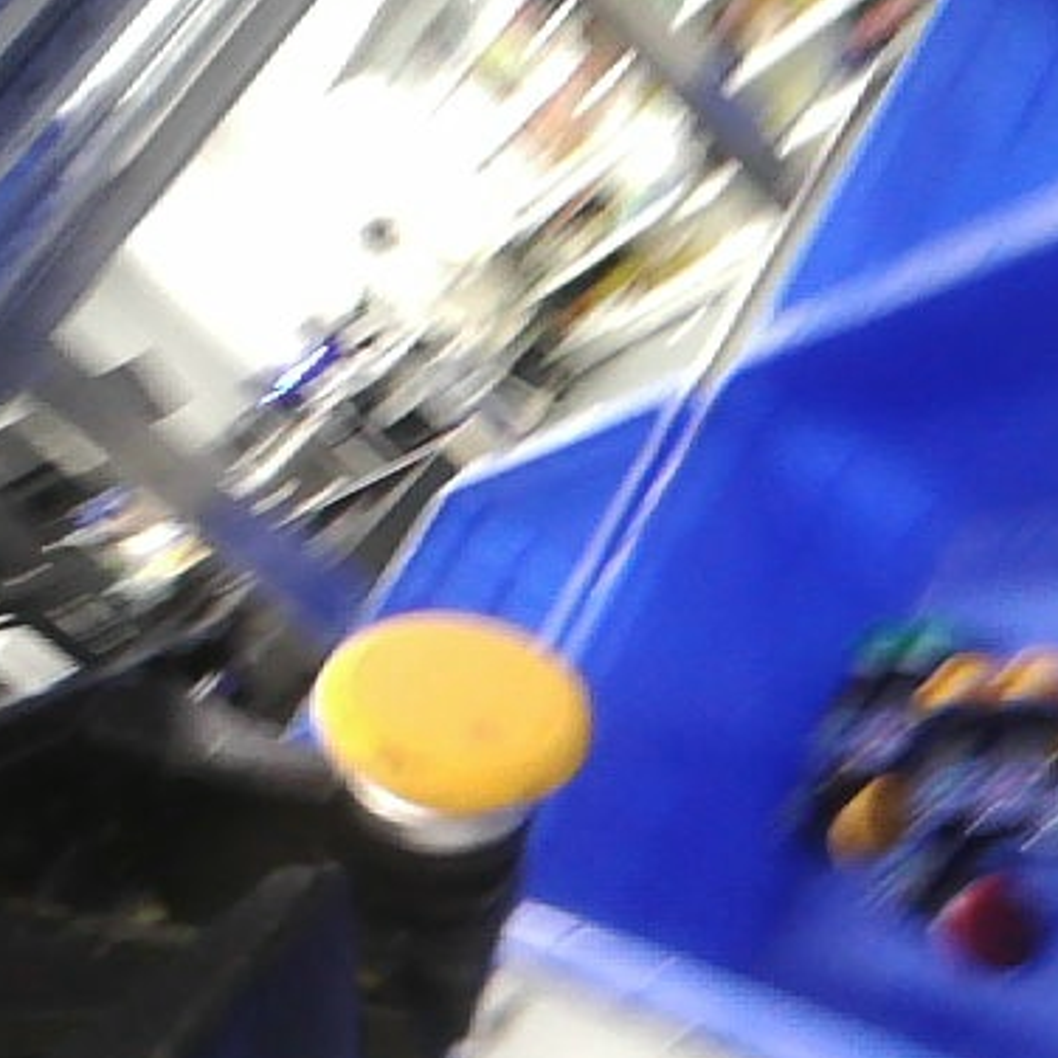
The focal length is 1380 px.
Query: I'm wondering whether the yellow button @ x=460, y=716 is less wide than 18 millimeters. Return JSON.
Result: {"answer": false}
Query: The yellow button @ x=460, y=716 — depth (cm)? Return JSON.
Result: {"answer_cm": 19.2}
